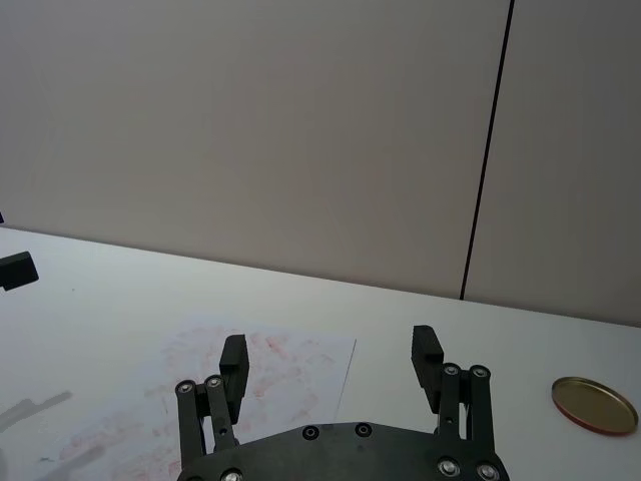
### How far from the spot at pixel x=609, y=334 is the spot at pixel x=263, y=198 (centimeters)?
47.3 cm

### Is the spot at pixel x=263, y=198 at less than 40 cm from the camera?
No

### Tell me the distance from the camera to the spot at pixel x=104, y=417. I need it in centimeters.
34.1 cm

### What's the camera depth reading for the spot at pixel x=256, y=241 (centimeters)?
59.4 cm

### Compute the depth of the spot at pixel x=612, y=256 in camera coordinates. I need it in centimeters.
46.9 cm

